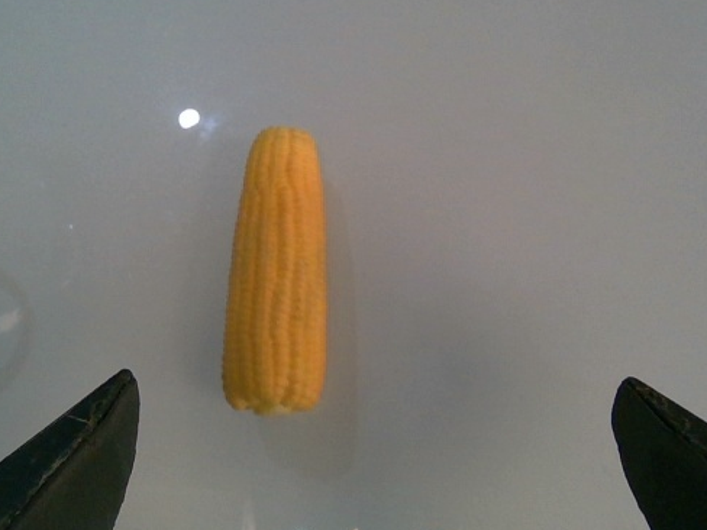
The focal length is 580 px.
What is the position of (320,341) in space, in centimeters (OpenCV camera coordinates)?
(-1.5, 3.6, 26.9)

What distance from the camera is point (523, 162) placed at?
0.35m

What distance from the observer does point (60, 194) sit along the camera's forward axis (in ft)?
1.15

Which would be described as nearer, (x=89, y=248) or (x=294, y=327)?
(x=294, y=327)

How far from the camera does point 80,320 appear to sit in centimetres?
32.2

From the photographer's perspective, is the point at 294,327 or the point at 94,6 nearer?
the point at 294,327

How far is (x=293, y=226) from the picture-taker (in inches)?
11.09

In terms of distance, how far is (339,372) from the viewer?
30.9 cm

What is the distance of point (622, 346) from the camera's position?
31.6 centimetres

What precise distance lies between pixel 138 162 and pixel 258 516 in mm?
220

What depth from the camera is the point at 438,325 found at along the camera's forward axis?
31.9 cm

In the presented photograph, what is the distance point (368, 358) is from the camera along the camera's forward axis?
31.2 cm

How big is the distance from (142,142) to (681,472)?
346 mm

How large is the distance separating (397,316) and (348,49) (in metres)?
0.18

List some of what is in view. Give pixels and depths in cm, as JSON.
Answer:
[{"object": "corn", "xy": [277, 275], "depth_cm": 26.9}, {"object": "tabletop", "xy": [516, 202], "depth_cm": 34.3}]

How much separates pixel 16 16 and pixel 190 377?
294 millimetres

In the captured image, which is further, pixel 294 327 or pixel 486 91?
pixel 486 91

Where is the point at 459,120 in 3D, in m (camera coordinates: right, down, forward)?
(0.066, -0.090, 0.362)
